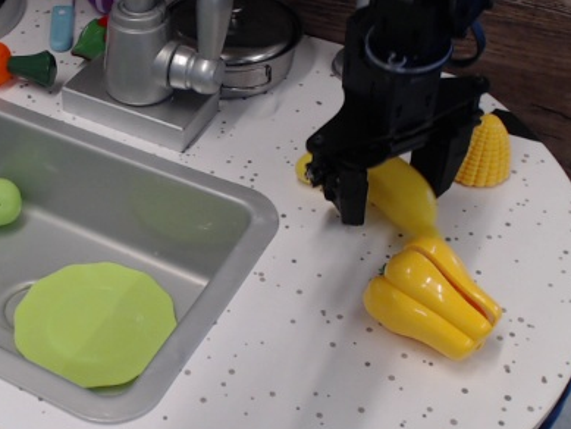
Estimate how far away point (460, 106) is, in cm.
45.7
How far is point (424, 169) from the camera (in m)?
0.506
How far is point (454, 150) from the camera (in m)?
0.474
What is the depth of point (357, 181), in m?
0.461
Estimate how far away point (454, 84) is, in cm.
46.3
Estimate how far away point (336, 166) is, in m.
0.457
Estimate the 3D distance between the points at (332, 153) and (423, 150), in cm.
7.3
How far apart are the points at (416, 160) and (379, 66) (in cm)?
11.2
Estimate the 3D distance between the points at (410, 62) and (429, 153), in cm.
9.5
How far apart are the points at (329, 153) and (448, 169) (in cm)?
7.5
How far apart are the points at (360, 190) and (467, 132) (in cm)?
6.3
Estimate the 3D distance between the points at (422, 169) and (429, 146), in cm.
2.1
